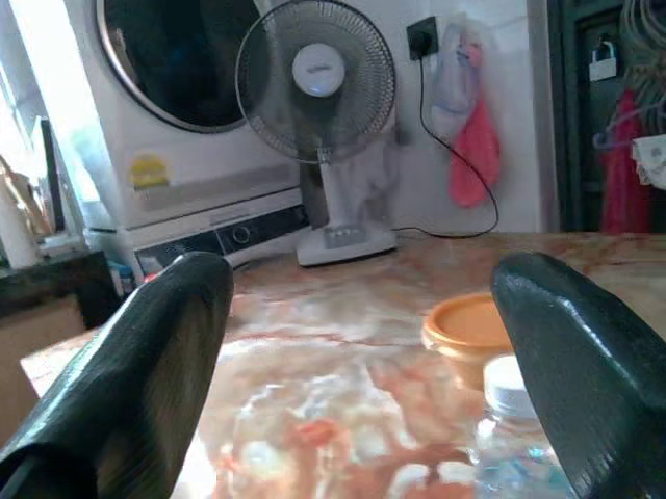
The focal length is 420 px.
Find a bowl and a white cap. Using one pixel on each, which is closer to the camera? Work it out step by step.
Bowl: pixel (463, 327), depth ≈ 42.1 cm
White cap: pixel (507, 397), depth ≈ 18.4 cm
Depths: 18.4 < 42.1
Closer: white cap
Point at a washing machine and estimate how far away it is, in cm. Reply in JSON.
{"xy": [168, 106], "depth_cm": 103.2}
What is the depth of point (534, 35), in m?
0.869
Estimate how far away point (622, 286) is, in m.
0.548
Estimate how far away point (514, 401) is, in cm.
18.2
